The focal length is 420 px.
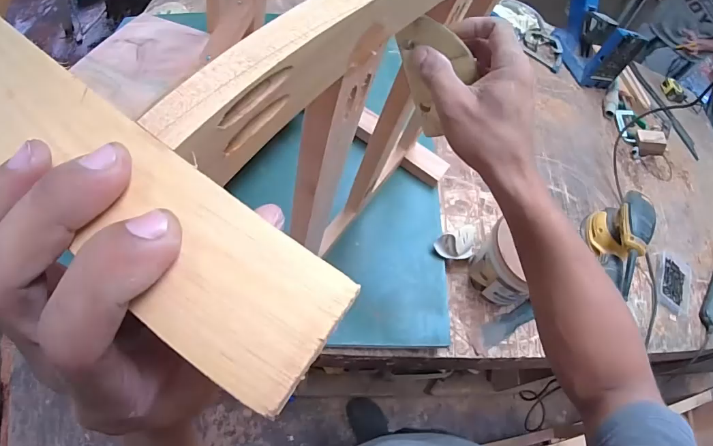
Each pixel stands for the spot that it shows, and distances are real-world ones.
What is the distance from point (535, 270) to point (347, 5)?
10.02 inches

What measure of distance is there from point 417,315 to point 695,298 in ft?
2.35

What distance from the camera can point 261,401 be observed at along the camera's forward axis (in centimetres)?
8.8

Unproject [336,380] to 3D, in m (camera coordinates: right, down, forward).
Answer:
(-0.060, 0.427, 1.096)

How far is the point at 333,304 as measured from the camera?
10.1 centimetres

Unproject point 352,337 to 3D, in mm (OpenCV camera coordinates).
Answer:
(-8, 156, 562)

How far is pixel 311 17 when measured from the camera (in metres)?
0.15

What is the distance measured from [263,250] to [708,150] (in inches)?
58.99

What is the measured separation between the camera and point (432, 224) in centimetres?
63.2

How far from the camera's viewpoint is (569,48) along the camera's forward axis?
0.98m

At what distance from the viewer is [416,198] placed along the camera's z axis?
649 millimetres

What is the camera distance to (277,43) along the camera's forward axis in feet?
0.45

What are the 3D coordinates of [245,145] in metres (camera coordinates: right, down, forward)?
(-0.041, -0.029, 0.150)

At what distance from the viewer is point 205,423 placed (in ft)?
3.97

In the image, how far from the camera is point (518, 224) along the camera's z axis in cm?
31.1
